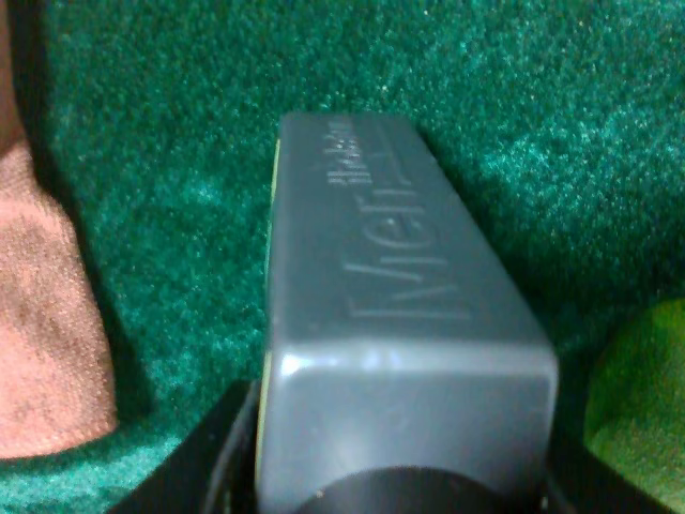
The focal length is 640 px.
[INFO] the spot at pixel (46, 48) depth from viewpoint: 0.170 metres
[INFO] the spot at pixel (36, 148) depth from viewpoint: 0.180 metres
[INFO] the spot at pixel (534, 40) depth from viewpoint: 0.161 metres
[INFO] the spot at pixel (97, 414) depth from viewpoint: 0.186 metres
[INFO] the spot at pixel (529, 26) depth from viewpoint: 0.160 metres
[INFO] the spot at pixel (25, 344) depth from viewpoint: 0.179 metres
